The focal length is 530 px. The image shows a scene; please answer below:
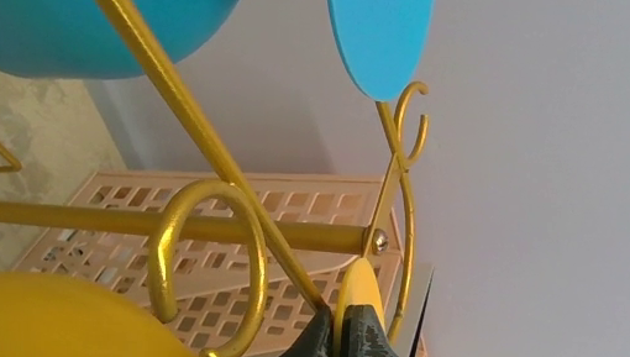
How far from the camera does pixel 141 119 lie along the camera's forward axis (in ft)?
1.715

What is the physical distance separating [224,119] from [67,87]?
131mm

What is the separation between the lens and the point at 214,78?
459 mm

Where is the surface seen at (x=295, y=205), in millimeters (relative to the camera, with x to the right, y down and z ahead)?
(-13, 21, 398)

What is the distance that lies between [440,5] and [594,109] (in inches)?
5.07

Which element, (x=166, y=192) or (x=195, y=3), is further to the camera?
(x=166, y=192)

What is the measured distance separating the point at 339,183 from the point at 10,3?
0.243 m

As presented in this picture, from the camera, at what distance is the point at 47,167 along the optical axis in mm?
462

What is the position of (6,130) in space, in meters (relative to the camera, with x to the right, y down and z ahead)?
(-0.230, -0.035, 0.432)

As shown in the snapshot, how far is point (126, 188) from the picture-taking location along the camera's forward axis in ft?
1.565

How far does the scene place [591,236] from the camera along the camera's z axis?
0.413 m

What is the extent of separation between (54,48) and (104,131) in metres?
0.317

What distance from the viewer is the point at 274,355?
396 millimetres

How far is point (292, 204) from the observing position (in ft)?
1.314

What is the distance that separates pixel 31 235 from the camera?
0.446 m

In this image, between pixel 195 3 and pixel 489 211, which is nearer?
pixel 195 3

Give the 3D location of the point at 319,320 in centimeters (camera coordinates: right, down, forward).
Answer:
(0.1, 3.4, 12.7)

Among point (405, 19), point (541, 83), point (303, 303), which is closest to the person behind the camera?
point (405, 19)

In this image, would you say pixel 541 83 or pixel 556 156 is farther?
pixel 556 156

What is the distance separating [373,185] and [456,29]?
0.402 feet

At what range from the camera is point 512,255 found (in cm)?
45.4

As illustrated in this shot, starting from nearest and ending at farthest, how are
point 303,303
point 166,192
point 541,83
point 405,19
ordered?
point 405,19 < point 541,83 < point 303,303 < point 166,192

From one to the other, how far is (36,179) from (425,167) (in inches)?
12.34
